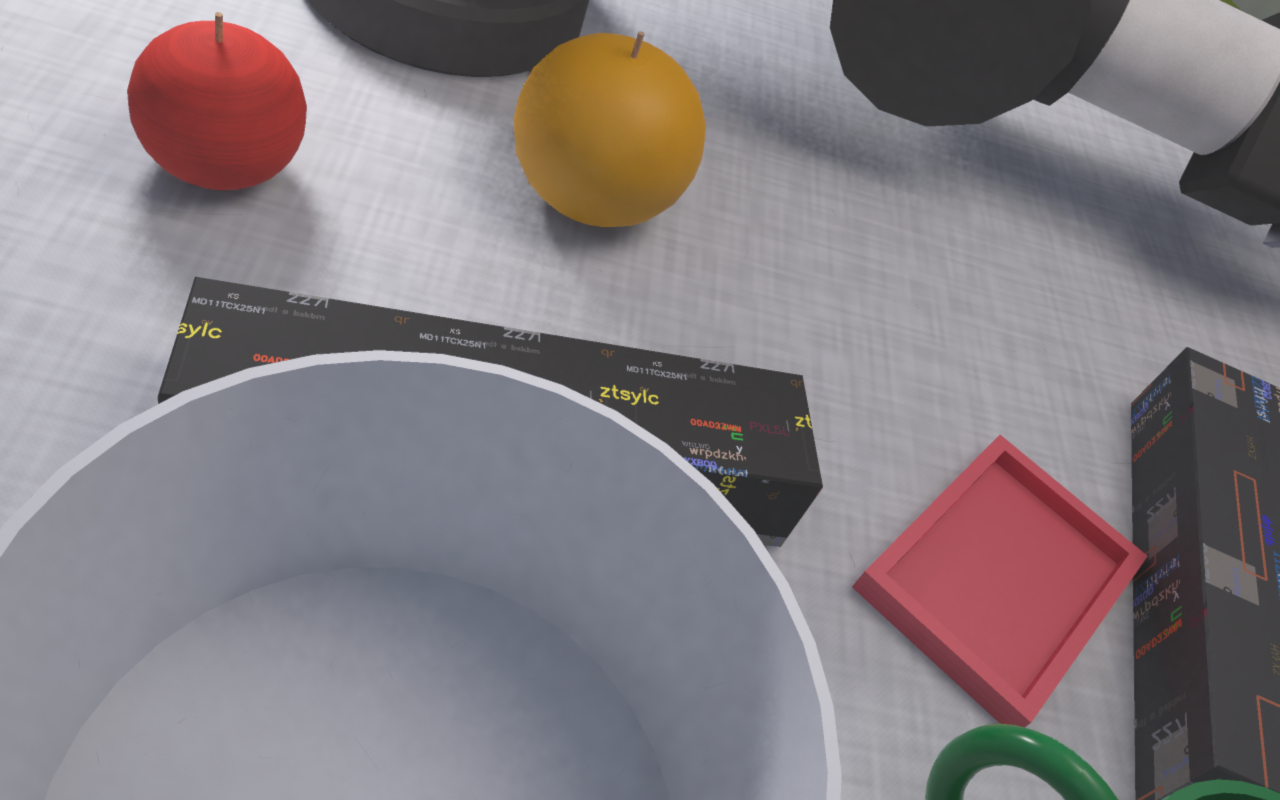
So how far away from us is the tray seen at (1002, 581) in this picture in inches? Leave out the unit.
15.3
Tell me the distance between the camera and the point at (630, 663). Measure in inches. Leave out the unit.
12.2
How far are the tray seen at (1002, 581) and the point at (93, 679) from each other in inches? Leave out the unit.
11.4
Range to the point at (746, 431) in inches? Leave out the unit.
13.8
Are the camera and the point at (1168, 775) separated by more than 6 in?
yes
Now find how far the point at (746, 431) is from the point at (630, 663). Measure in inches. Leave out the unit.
3.4
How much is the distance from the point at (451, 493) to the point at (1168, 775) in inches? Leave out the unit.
9.3
